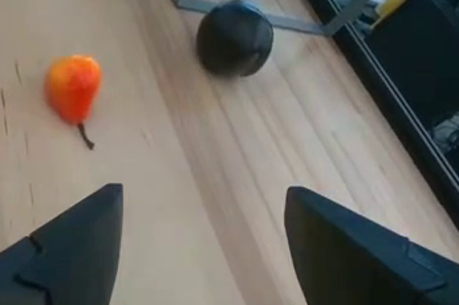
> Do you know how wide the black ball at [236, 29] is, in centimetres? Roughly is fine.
6 centimetres, roughly.
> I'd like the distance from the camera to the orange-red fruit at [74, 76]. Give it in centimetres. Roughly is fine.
Somewhere near 22 centimetres.
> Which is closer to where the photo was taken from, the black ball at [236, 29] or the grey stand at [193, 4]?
Looks like the black ball.
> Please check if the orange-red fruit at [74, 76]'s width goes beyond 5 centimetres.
no
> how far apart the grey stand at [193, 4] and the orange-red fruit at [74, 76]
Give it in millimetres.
Estimated: 177 millimetres.
